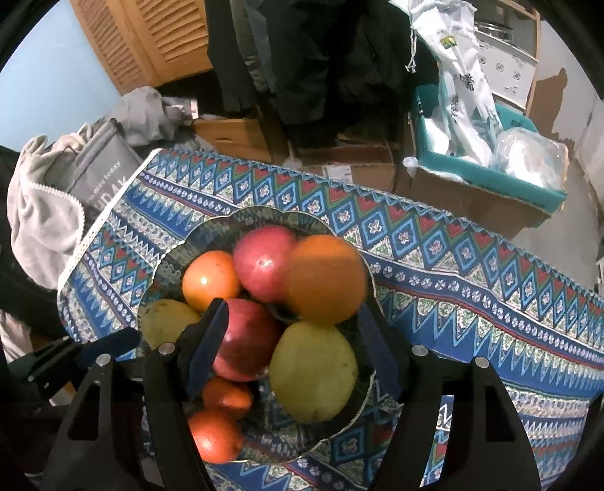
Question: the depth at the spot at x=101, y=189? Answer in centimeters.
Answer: 41.3 centimeters.

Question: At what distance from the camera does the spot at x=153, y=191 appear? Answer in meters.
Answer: It's roughly 0.362 meters from the lens.

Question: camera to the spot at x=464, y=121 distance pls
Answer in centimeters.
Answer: That's 29.3 centimeters.

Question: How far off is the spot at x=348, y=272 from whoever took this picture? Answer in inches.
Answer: Estimated at 5.4 inches.

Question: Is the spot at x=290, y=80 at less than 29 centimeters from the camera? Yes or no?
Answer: no

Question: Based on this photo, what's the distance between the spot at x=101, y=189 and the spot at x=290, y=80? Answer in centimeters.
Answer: I get 49.4 centimeters.

